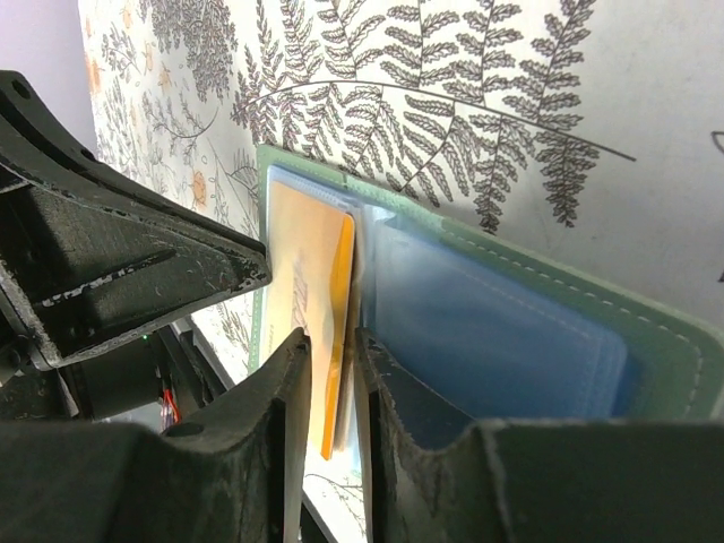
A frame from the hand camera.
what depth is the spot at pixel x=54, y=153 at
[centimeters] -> ~17 centimeters
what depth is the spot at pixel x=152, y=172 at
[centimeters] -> ~33 centimeters
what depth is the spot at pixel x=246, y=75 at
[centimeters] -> ~19 centimeters
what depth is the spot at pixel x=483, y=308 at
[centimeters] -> ~11 centimeters
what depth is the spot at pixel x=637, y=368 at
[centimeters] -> ~9 centimeters
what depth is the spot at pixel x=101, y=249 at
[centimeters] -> ~16 centimeters
